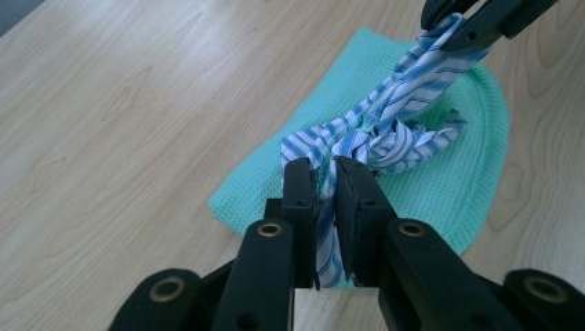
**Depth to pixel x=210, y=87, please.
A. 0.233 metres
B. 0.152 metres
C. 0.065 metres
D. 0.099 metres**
A

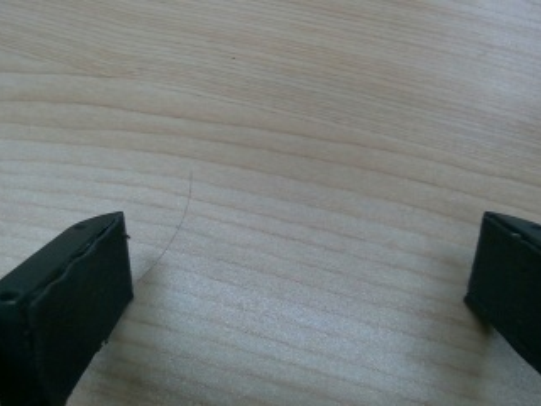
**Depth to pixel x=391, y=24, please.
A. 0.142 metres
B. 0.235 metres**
A

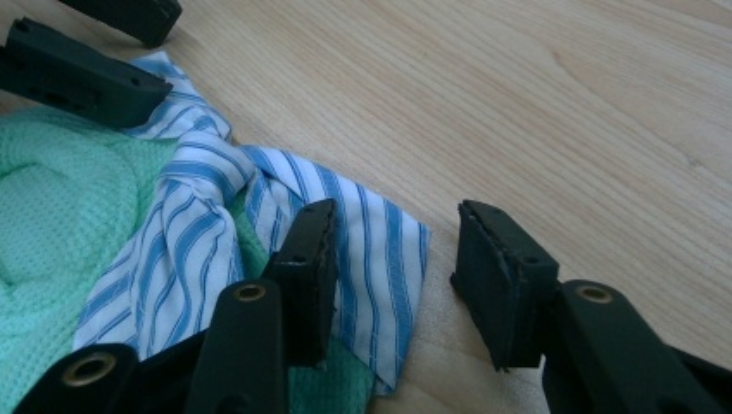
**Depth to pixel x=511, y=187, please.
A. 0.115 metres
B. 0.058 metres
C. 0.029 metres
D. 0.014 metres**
A

